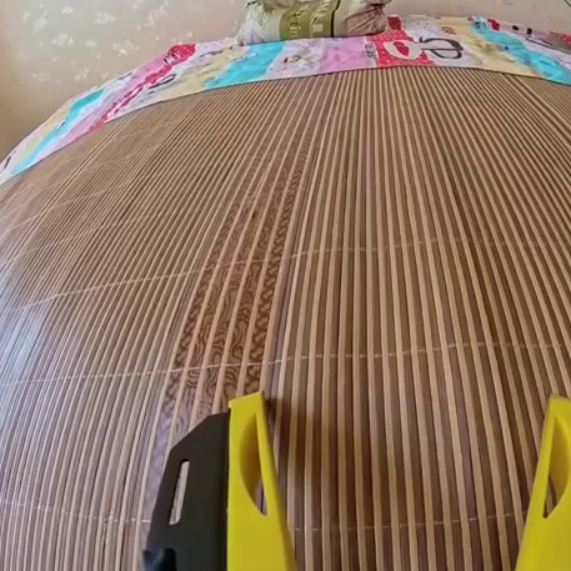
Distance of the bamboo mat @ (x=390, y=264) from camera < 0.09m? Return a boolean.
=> false
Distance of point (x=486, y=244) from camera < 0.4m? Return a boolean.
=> true
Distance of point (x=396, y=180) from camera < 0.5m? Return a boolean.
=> true
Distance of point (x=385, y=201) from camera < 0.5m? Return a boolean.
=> true
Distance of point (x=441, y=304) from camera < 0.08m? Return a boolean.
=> false
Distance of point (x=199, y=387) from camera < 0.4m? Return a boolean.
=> true
